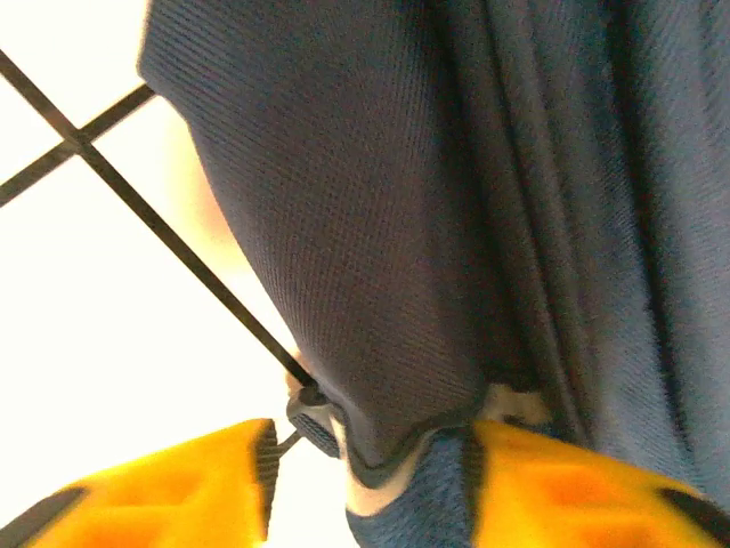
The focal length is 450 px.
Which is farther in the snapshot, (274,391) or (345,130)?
(274,391)

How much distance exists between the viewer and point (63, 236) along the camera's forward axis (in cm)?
10.8

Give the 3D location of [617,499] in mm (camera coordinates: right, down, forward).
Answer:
(36, 31, 63)

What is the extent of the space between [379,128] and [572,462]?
64mm

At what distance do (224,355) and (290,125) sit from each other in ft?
0.249

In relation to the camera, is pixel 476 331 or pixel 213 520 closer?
pixel 213 520

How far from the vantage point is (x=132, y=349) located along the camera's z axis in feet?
0.387

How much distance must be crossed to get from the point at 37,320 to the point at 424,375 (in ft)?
0.307

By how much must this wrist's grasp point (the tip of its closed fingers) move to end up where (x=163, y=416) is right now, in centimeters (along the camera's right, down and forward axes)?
(-5.7, 0.4, 3.0)

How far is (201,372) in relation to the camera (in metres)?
0.126

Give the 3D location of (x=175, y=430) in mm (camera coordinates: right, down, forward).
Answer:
(-53, 43, 126)

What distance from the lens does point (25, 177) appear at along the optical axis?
103 millimetres

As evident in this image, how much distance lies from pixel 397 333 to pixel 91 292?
0.079m

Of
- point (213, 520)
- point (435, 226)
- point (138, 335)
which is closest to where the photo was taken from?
point (213, 520)

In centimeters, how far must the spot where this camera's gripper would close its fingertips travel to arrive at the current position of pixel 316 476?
6.4

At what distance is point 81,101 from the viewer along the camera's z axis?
104 millimetres

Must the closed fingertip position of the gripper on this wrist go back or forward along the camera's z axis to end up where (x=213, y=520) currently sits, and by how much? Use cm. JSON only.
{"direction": "back", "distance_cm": 3.2}

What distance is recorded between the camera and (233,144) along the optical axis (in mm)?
75

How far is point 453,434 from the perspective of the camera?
8.9 cm

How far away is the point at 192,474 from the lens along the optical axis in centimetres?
6.9

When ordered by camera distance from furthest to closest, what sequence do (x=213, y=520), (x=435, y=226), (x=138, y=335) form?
1. (x=138, y=335)
2. (x=435, y=226)
3. (x=213, y=520)

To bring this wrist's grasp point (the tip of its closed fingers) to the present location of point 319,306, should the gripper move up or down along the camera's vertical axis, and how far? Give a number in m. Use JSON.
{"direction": "up", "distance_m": 0.029}

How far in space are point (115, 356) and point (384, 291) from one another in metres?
0.077

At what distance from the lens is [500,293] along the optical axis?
9.4 centimetres

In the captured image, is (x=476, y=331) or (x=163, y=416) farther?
(x=163, y=416)

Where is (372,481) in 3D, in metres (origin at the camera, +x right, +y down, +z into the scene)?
(0.002, 0.042, 0.092)
